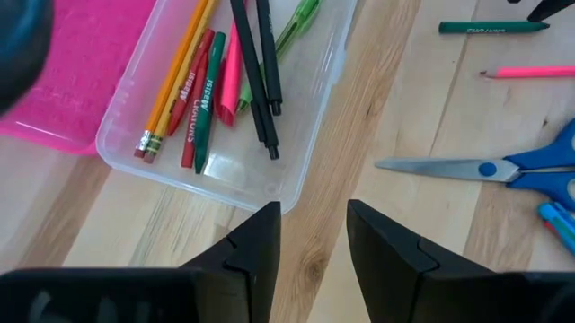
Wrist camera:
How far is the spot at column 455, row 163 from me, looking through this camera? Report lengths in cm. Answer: 21.6 centimeters
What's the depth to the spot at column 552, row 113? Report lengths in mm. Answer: 225 millimeters
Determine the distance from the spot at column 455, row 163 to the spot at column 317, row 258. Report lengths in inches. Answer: 4.9 inches
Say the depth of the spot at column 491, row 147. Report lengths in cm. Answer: 22.0 centimeters
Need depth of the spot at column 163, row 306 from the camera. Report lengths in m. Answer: 0.036 meters
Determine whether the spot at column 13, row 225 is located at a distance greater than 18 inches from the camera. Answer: no
